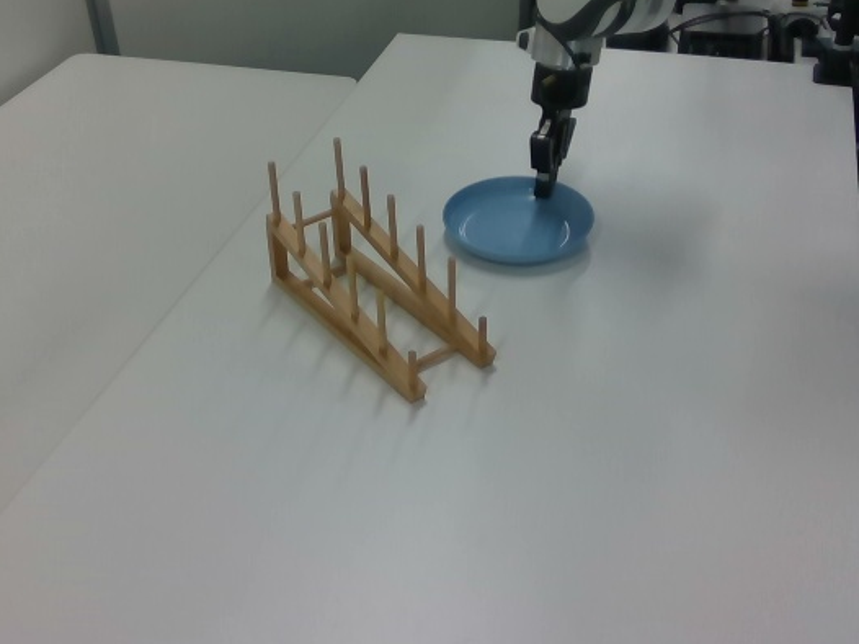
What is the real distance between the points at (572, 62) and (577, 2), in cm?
15.8
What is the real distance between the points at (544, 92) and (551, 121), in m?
0.039
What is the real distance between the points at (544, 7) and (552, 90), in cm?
16.4
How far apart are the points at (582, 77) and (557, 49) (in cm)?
5.2
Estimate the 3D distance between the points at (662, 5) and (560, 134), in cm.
21.7
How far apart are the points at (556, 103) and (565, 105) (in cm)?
1.3
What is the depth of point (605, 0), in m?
1.103
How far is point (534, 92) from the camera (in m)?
1.324
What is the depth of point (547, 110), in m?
1.312
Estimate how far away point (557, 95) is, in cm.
130.0
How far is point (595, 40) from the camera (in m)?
1.270
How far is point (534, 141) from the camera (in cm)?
130.9
